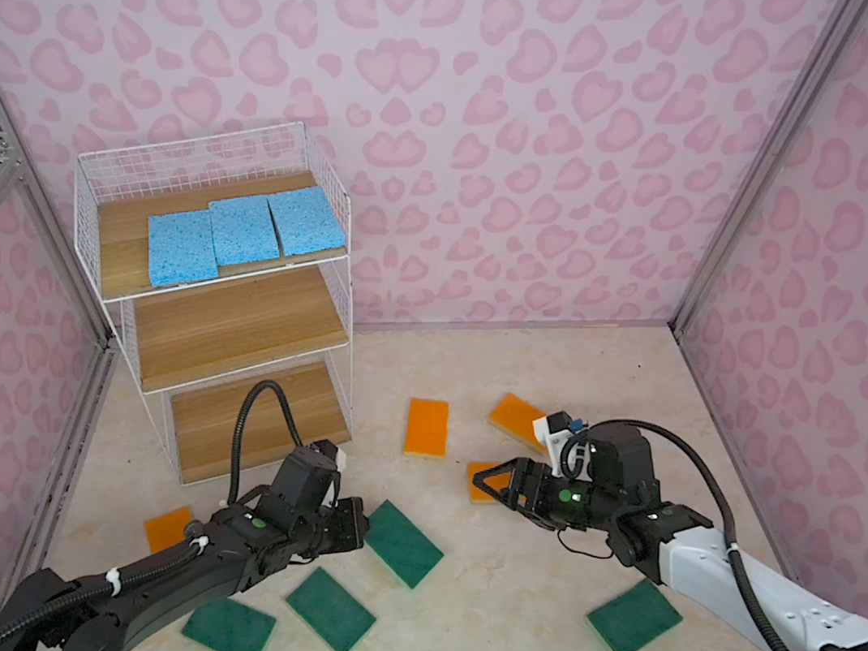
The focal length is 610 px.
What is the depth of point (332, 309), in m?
0.903
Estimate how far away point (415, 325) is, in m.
1.250
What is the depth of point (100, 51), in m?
0.862
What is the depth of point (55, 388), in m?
1.120
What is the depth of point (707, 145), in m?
0.978
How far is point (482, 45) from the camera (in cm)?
87.1
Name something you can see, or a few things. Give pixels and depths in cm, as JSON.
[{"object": "orange sponge near shelf", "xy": [427, 422], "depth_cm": 107.3}]
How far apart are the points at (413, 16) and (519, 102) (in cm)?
20.8
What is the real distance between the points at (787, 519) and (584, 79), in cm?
76.3
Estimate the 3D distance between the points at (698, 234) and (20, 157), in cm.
116.1
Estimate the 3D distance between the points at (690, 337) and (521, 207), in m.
0.485
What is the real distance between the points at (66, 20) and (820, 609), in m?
1.081
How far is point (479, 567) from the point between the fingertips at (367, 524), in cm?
19.0
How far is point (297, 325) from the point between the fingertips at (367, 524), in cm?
30.7
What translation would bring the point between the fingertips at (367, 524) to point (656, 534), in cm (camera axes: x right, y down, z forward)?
28.9, -5.2, -26.1
